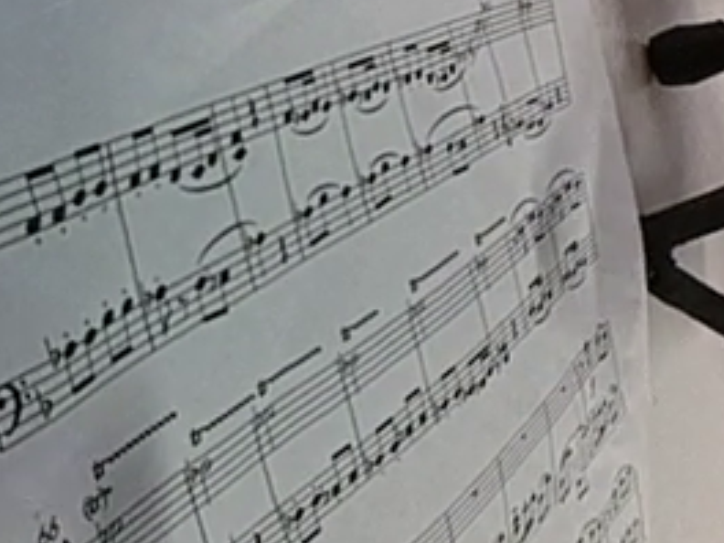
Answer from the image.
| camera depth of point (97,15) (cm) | 11.7 |
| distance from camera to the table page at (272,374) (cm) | 14.1 |
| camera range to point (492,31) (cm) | 19.9 |
